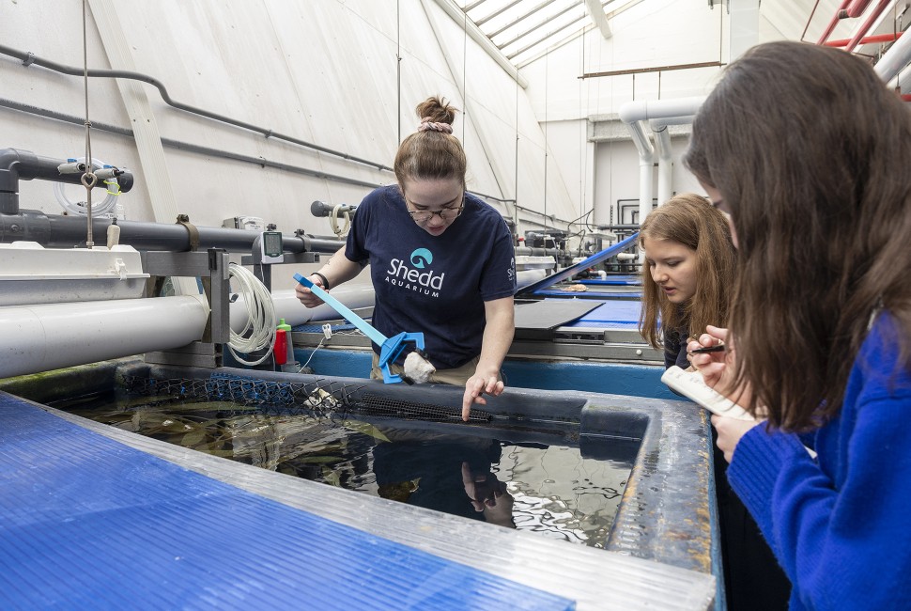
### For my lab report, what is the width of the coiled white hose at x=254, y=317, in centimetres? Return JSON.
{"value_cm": 14}

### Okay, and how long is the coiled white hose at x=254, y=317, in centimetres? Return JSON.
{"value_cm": 29}

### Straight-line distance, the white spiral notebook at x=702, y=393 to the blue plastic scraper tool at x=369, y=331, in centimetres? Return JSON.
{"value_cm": 86}

